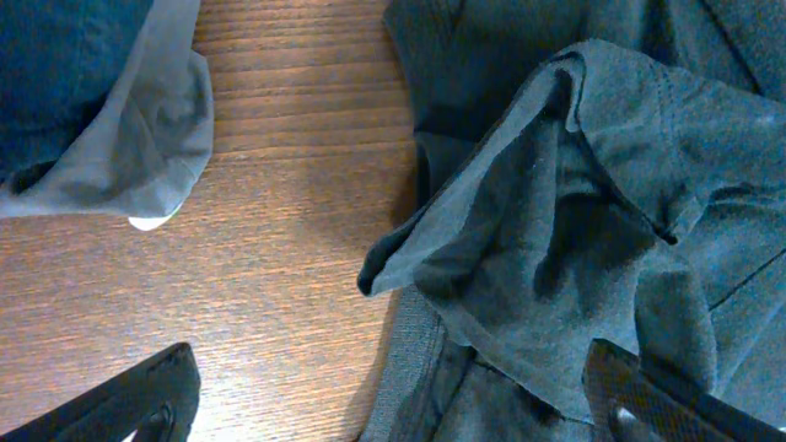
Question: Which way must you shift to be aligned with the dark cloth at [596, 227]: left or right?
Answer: right

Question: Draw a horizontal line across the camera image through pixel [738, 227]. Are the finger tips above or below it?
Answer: below

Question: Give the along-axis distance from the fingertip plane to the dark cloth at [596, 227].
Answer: 0.072m

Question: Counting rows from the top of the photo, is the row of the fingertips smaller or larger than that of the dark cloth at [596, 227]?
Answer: larger

